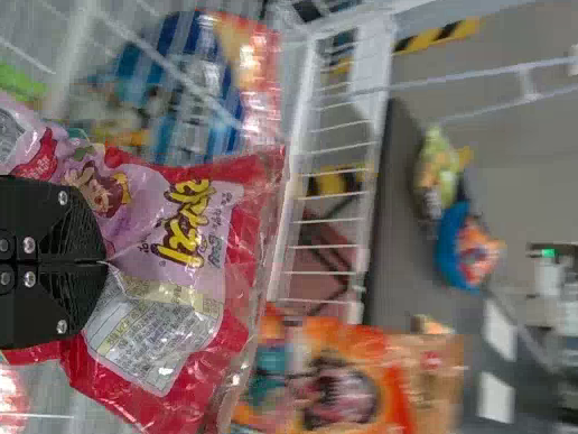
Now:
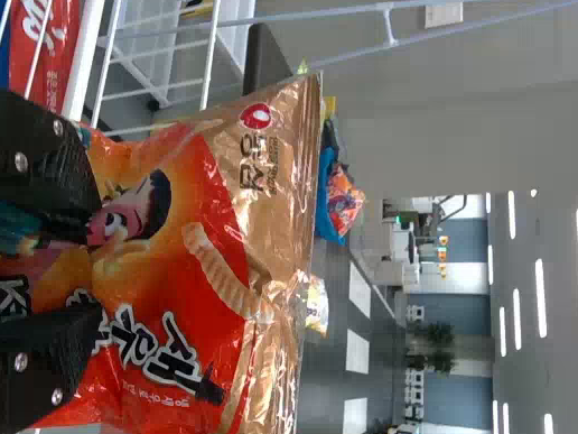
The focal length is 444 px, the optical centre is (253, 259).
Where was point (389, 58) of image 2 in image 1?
[529, 110]
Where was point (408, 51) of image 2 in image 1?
[549, 104]
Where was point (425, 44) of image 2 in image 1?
[568, 97]
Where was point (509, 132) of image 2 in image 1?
out of view
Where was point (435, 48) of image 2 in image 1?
out of view
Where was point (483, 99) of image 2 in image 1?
out of view
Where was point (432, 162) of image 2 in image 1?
out of view
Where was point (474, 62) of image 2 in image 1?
out of view
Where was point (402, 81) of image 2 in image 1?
[544, 132]
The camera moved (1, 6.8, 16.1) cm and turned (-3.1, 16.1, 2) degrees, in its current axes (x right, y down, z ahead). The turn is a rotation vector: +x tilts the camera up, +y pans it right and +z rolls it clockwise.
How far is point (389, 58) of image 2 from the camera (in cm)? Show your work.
Match in image 1: (529, 110)
Lens distortion: small
With the camera's turn undone = (529, 110) rotated by (3.1, -16.1, -2) degrees = (377, 95)
Disparity in y = 95 − 58 = 37 px
Pixels from centre = 95 − 259 = -164 px
Depth = (focal length × move down − pixels from centre × move ahead) / disparity = (444 × 6.8 − (-164) × 16.1) / 37 = (3019.2 − (-2640.4)) / 37 = 5659.6 / 37 = 153.0 cm
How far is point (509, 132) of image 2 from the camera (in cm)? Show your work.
Match in image 1: out of view, so can't triangulate
Depth by eye ≈ 154.6 cm
